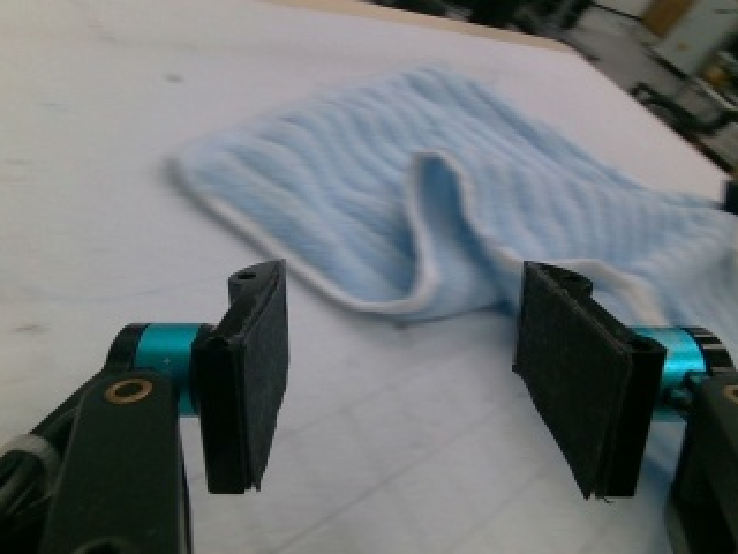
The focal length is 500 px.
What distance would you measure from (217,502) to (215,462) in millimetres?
57

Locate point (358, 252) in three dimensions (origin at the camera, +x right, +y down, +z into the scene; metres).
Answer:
(-0.004, -0.010, 0.199)

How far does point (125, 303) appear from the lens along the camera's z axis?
0.144m

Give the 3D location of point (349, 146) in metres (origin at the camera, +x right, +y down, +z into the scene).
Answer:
(-0.010, -0.064, 0.244)

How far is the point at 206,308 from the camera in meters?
0.155

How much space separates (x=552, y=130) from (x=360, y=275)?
239 millimetres

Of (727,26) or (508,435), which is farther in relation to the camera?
(727,26)

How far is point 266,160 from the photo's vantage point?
0.209 meters

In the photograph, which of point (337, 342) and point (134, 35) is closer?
point (337, 342)

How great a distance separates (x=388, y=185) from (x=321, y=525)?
15.3cm

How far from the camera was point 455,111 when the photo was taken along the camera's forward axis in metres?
0.323

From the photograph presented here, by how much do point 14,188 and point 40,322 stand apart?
0.172 feet

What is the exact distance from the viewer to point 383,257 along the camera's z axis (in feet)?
0.669

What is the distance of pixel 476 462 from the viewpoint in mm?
159

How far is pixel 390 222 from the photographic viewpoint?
21.6 cm

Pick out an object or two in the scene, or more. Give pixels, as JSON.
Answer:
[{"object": "towel", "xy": [420, 183]}]

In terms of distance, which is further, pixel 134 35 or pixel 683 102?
pixel 683 102

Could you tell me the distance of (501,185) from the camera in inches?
10.59
